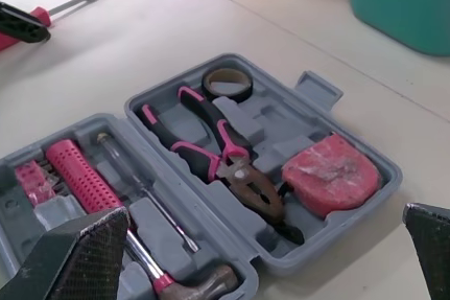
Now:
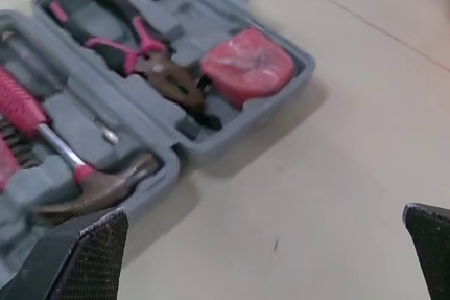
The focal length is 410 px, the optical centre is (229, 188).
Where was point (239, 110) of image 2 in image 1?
[322, 222]
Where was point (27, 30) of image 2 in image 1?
[119, 133]
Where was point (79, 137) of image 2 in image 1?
[160, 244]
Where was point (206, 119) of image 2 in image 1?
[287, 232]
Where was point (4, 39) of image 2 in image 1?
[99, 140]
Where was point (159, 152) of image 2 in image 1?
[238, 265]
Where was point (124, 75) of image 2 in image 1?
[207, 181]
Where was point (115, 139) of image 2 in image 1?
[195, 248]
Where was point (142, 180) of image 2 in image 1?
[221, 296]
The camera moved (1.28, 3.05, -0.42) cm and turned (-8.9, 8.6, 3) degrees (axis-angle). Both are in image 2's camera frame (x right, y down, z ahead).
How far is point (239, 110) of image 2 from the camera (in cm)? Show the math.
Match in image 1: (322, 222)
Lens distortion: small
With the camera's turn undone = (322, 222) rotated by (8.9, -8.6, -3) degrees = (259, 155)
Shift in y = 155 - 110 = 45 px
Pixels from centre = 155 - 188 = -33 px
Depth = (focal length × move down - pixels from centre × move ahead) / shift = (410 × 3.05 - (-33) × (-0.42)) / 45 = (1250.5 - 13.86) / 45 = 1236.64 / 45 = 27.5 cm
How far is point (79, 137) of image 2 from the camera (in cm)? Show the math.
Match in image 1: (160, 244)
Lens distortion: small
With the camera's turn undone = (160, 244) rotated by (8.9, -8.6, -3) degrees = (97, 186)
Shift in y = 186 - 137 = 49 px
Pixels from centre = 186 - 188 = -2 px
Depth = (focal length × move down - pixels from centre × move ahead) / shift = (410 × 3.05 - (-2) × (-0.42)) / 49 = (1250.5 - 0.84) / 49 = 1249.66 / 49 = 25.5 cm
